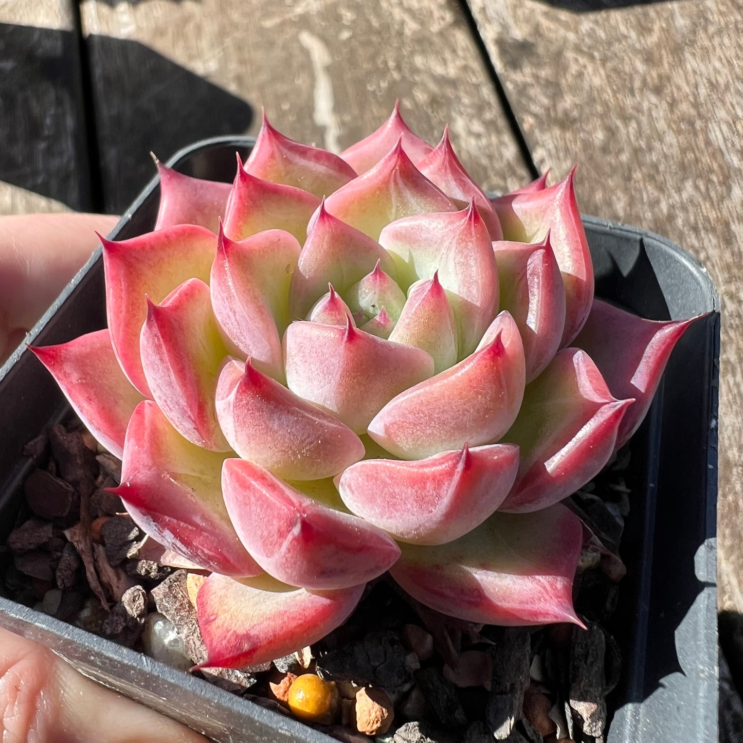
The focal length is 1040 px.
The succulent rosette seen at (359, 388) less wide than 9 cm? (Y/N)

Y

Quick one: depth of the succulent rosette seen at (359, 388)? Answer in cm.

10.3 cm

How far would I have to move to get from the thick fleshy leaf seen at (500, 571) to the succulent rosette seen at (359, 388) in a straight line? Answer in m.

0.024 m

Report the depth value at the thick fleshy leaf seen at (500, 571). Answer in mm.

107 mm

